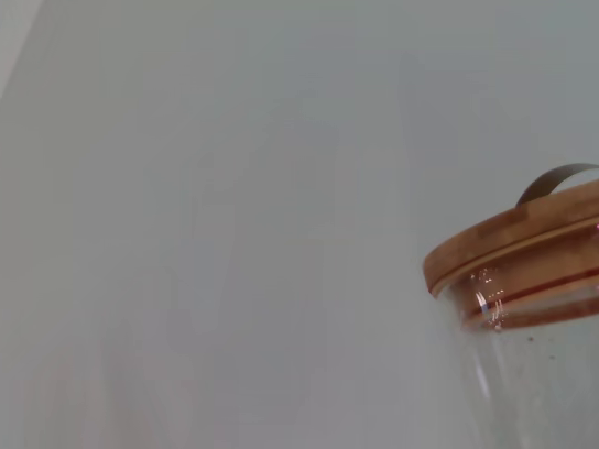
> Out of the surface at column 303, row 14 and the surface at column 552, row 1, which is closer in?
the surface at column 552, row 1
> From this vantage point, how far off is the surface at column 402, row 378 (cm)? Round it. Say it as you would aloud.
forty-one centimetres
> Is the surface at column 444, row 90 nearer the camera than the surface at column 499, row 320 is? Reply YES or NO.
NO
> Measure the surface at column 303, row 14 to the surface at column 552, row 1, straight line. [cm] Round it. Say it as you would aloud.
eighteen centimetres
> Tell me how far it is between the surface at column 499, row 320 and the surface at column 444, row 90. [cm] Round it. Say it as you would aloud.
seventeen centimetres
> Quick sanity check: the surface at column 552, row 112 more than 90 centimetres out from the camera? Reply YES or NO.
NO
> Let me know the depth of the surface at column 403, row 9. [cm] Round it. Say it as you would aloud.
forty-one centimetres
